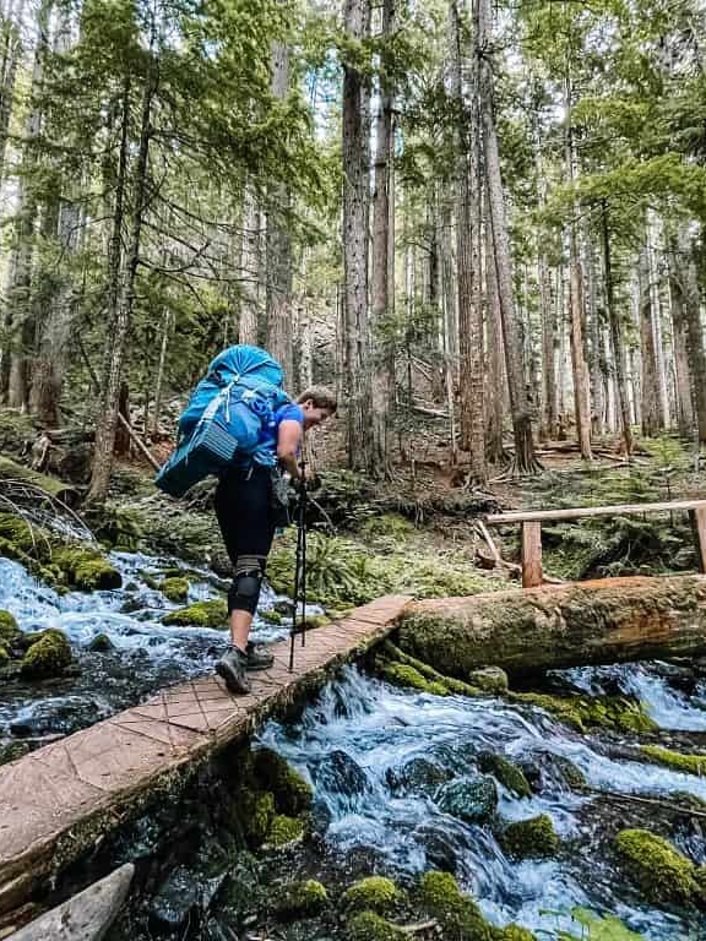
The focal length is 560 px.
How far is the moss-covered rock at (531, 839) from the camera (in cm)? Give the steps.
Endpoints: (497, 836), (558, 836)
Physical span ≈ 35.6 cm
Span in pixels = 558 − 497 = 61 px
Depth = focal length × physical span ÷ span in pixels = 560 × 35.6 ÷ 61 = 326.8 cm
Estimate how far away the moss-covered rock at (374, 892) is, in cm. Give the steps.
Endpoints: (344, 891), (401, 897)
Physical span ≈ 27.0 cm
Span in pixels = √((401 − 344)² + (897 − 891)²) = 57 px
Depth = focal length × physical span ÷ span in pixels = 560 × 27.0 ÷ 57 = 265.3 cm
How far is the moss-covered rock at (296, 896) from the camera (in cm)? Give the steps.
Endpoints: (271, 905), (329, 894)
Physical span ≈ 27.3 cm
Span in pixels = √((329 − 271)² + (905 − 894)²) = 59 px
Depth = focal length × physical span ÷ span in pixels = 560 × 27.3 ÷ 59 = 259.1 cm
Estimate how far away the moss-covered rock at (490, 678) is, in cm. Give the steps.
Endpoints: (468, 679), (508, 679)
Physical span ≈ 38.6 cm
Span in pixels = 508 − 468 = 40 px
Depth = focal length × physical span ÷ span in pixels = 560 × 38.6 ÷ 40 = 540.4 cm
